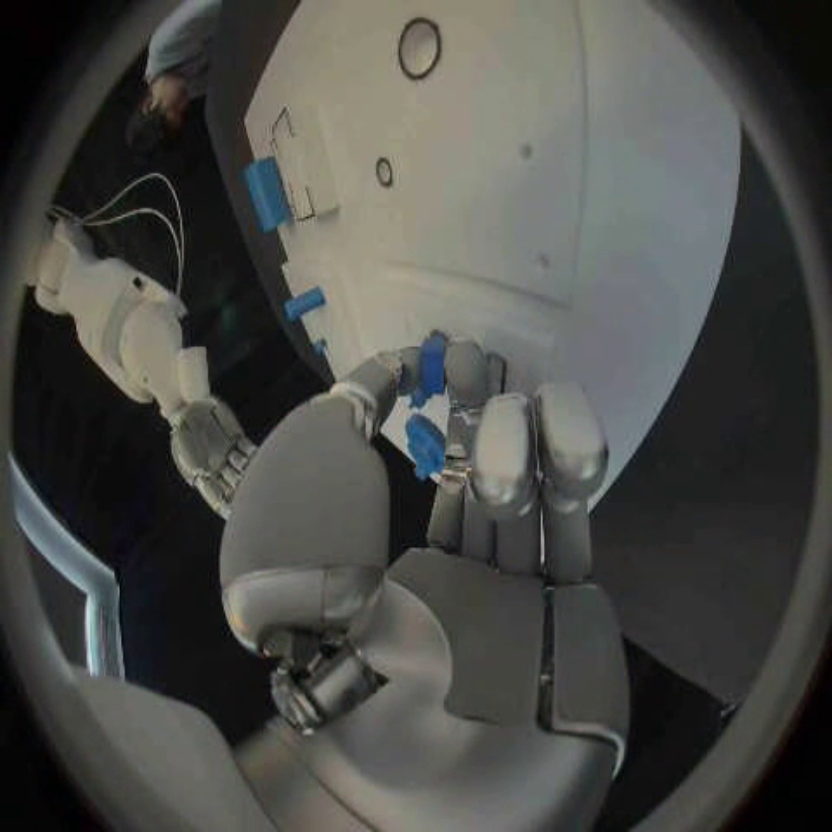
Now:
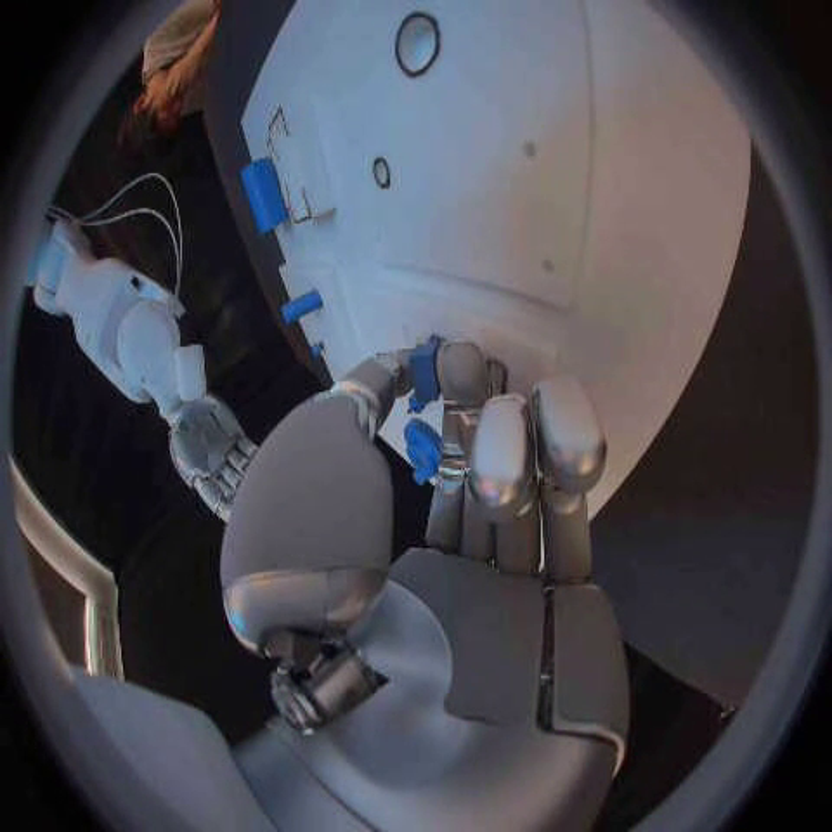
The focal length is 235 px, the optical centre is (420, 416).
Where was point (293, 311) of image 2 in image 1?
[296, 308]
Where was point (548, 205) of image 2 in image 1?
[545, 204]
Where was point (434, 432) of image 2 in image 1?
[435, 427]
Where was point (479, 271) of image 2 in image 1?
[479, 268]
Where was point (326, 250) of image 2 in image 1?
[329, 248]
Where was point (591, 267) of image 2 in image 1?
[587, 264]
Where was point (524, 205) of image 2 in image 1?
[522, 205]
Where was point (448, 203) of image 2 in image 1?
[449, 203]
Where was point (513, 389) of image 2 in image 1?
[513, 384]
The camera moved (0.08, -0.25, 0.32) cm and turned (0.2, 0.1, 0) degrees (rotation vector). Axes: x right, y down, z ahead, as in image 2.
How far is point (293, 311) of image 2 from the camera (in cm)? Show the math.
In image 1: (296, 308)
Lens distortion: too large to triangulate
Depth by eye: about 18.9 cm
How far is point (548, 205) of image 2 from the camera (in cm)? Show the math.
In image 1: (545, 204)
Lens distortion: too large to triangulate
Depth by eye: about 5.9 cm
